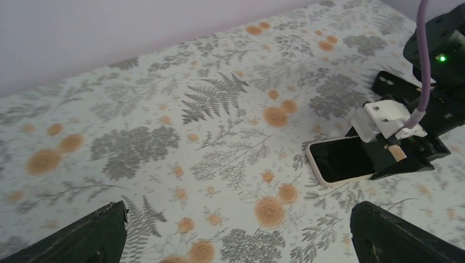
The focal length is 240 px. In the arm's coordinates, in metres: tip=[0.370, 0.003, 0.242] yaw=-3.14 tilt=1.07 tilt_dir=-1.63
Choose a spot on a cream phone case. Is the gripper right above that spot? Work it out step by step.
Cream phone case: at (363, 177)
Where the gripper would land: below the picture
Gap right in the picture ≈ 0.229 m
Gap up in the picture ≈ 0.134 m
Picture right, in the arm's axes = (cos(yaw), sin(yaw)) = (cos(-3.14), sin(-3.14)) = (-1.000, -0.002)
Picture up, in the arm's axes = (-sin(yaw), cos(yaw)) = (0.002, -1.000)
Move = gap right · picture right + gap up · picture up = 0.229 · (-1.000, -0.002) + 0.134 · (0.002, -1.000) = (-0.229, -0.134) m
New position = tip + move = (0.370, 0.003) + (-0.229, -0.134) = (0.141, -0.131) m
Distance to move = √((-0.229)² + (-0.134)²) = 0.265 m
Lined up (within 0.02 m)? 0.265 ≥ 0.02, so no
